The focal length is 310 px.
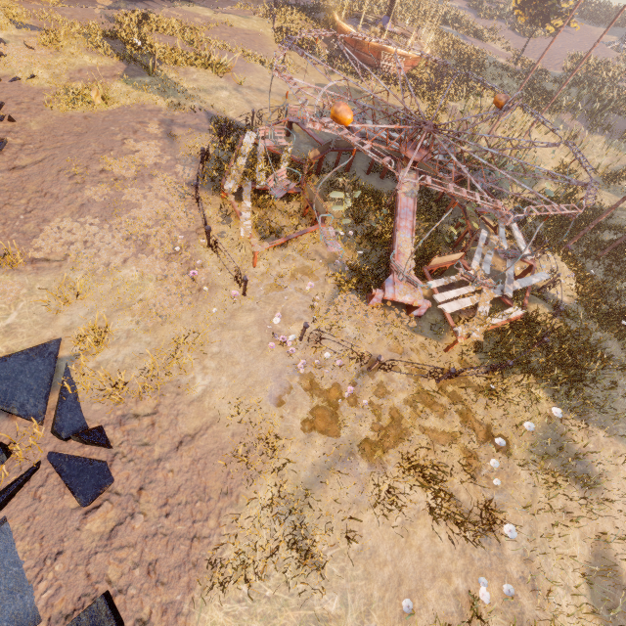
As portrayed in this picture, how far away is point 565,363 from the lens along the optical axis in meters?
9.55

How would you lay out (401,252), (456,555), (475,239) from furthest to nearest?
(475,239)
(401,252)
(456,555)

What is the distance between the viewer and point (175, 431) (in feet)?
20.8

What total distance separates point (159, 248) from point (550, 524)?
11643 millimetres

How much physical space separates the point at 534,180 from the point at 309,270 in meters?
17.6

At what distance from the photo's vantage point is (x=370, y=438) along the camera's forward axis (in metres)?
7.11

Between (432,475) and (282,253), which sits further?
(282,253)

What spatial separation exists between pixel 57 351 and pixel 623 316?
1910 centimetres

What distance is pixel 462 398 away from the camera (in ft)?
27.8

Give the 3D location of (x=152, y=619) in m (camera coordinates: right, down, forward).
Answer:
(-2.57, 4.89, 5.00)

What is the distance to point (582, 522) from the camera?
23.6 ft

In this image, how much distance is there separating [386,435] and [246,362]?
373 centimetres

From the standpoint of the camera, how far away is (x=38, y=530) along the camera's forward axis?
524 cm

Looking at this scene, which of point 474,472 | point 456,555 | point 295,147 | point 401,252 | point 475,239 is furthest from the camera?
point 295,147

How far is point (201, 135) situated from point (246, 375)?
10.1 m

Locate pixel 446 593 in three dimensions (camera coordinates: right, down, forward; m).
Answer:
(2.52, 5.28, 5.90)

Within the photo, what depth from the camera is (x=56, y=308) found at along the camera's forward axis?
7.41 metres

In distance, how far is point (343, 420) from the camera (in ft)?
24.0

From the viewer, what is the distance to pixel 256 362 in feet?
24.8

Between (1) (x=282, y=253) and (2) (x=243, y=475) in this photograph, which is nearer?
(2) (x=243, y=475)

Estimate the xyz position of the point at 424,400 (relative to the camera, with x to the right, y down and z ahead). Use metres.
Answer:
(2.91, 2.28, 8.14)

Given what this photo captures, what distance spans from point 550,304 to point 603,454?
18.3 feet

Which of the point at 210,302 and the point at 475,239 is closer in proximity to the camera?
the point at 210,302
